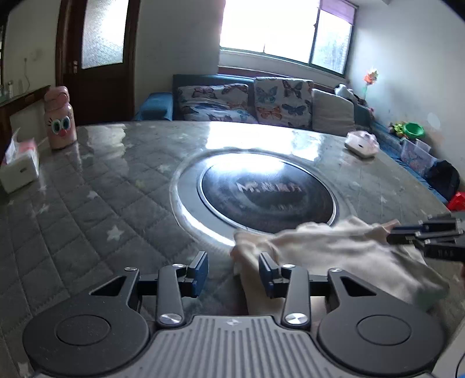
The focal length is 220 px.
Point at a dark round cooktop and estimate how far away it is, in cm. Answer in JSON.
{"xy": [265, 193], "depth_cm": 34.0}
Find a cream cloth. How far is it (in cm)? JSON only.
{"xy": [352, 246], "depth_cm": 22.4}
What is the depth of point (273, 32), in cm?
211.2
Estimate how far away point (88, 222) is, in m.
0.232
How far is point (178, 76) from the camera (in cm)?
160.8
